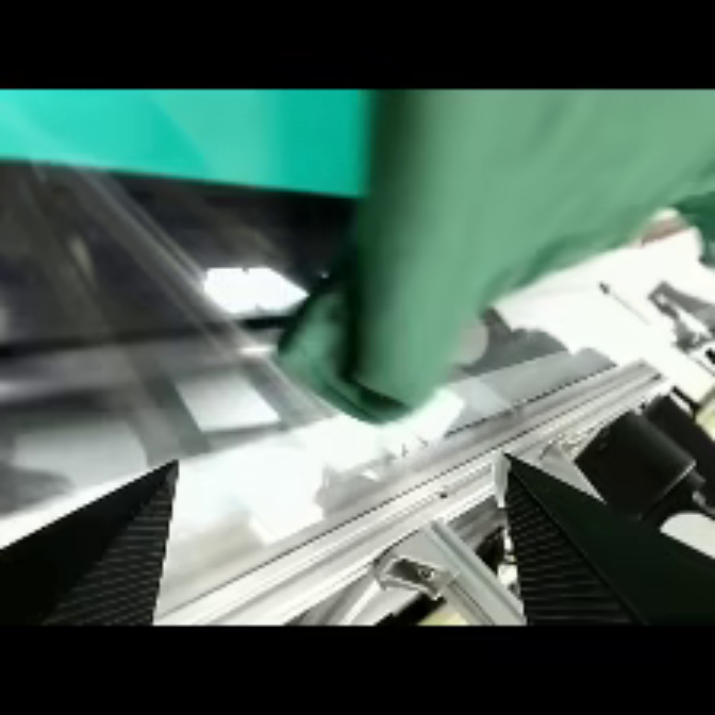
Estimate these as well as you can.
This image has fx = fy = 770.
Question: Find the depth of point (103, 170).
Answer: 14.6 cm

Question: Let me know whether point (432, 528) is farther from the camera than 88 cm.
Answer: Nope

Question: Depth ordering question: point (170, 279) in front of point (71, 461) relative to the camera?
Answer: Yep

